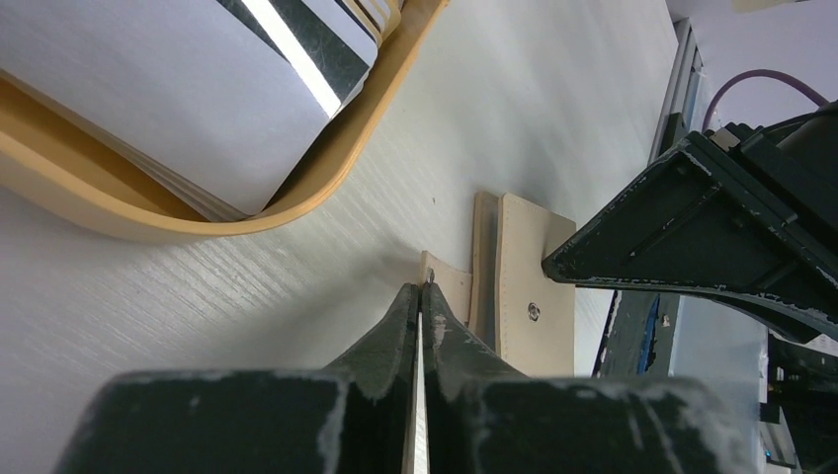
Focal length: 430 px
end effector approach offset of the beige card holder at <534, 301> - 24 mm
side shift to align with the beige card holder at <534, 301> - 53 mm right
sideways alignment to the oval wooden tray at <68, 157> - 79 mm left
